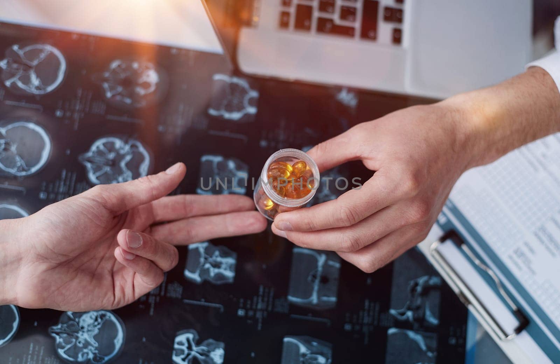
- How wide should I open the fingers to get around the clear plastic pill bottle seen at column 286, row 182? Reply in plain English.
- 1.7 in, roughly.
- Tell me the actual length of the metal clip on clipboard seen at column 470, row 290. Reply in plain English.
- That's around 4.2 in.
- Distance from the clear plastic pill bottle seen at column 286, row 182 to the metal clip on clipboard seen at column 470, row 290? Reply in plain English.
- About 7.7 in apart.
- Depth estimate for the clear plastic pill bottle seen at column 286, row 182, please. Reply in plain English.
- It's roughly 14.4 in from the lens.
- camera to the metal clip on clipboard seen at column 470, row 290 distance pls
Reply in plain English.
- The camera is 16.9 in from the metal clip on clipboard seen at column 470, row 290.
